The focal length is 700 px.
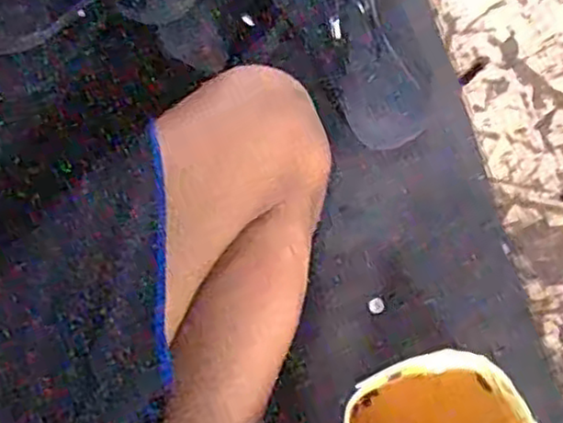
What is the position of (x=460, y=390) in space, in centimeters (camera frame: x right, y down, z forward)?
(12.4, 12.3, 48.9)

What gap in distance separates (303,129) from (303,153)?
17 mm

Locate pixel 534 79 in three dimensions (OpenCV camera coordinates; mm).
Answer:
(234, -121, 621)

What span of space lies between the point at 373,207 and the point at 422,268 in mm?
63

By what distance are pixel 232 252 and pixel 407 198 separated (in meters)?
0.163

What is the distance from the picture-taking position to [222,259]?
19.54 inches

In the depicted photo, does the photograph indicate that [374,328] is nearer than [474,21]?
Yes

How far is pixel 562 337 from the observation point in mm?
544

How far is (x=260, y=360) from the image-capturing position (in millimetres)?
503

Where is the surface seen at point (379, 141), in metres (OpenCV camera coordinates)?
(0.083, -0.060, 0.586)

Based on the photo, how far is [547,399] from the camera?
1.761 ft

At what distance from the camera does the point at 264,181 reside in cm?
50.3

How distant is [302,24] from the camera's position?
576 mm

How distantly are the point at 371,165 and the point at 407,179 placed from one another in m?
0.032

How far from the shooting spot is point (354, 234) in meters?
0.573

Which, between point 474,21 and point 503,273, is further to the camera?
point 474,21

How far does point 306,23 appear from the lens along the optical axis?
57.6cm

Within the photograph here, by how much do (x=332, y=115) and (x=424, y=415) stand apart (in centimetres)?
24.6

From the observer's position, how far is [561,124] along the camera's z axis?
601 millimetres

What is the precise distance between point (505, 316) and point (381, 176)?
0.492 feet
